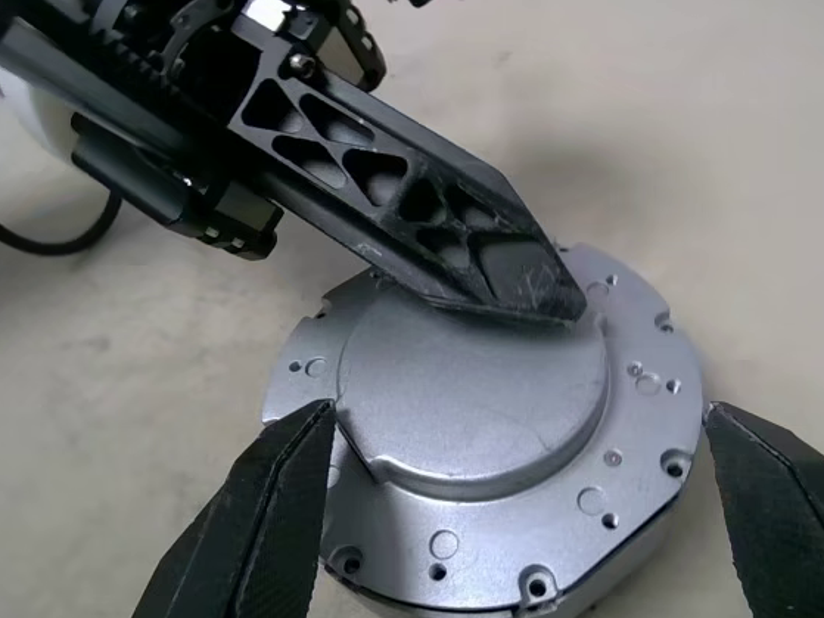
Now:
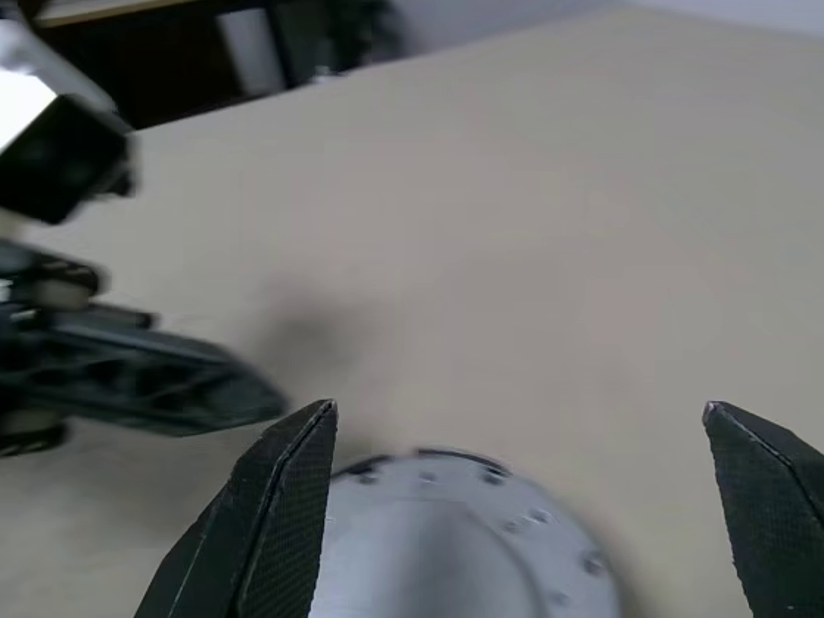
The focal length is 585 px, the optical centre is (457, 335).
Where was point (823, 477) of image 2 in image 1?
on the gripper
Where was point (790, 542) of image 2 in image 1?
on the gripper
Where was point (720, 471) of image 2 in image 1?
on the gripper
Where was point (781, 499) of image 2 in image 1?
on the gripper
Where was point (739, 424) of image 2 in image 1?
on the gripper
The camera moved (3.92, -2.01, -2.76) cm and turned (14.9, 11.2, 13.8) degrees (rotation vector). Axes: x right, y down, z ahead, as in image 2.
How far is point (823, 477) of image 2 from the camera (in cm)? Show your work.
Match in image 1: it moves with the camera, so can't triangulate
Depth: about 7.5 cm
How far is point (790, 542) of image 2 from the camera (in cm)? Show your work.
Match in image 1: it moves with the camera, so can't triangulate
Depth: about 7.5 cm
